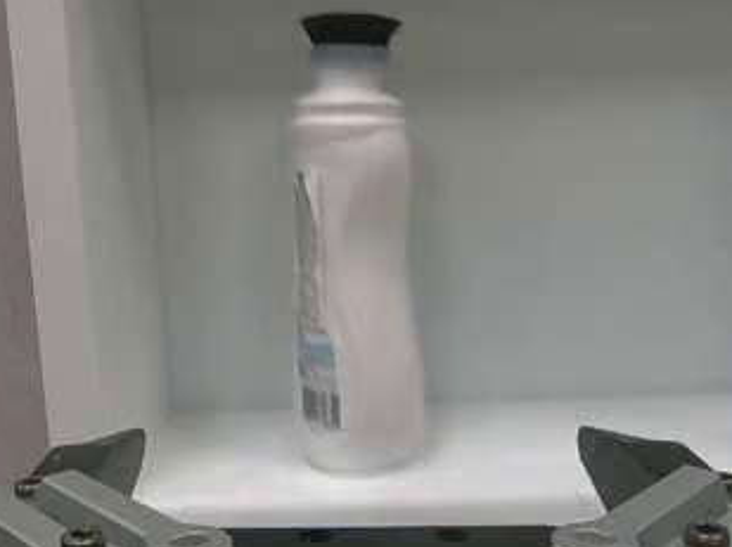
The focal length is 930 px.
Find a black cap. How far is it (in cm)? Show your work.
Pixel: (351, 29)
Edge pixels: (306, 29), (396, 29)
Size in the image = 396 − 306 = 90 px
Physical size ≈ 2.9 cm
Depth = focal length × physical size / size in the image = 930 × 2.9 / 90 = 30.0 cm
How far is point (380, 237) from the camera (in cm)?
29.6
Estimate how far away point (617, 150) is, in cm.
35.8
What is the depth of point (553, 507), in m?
0.282
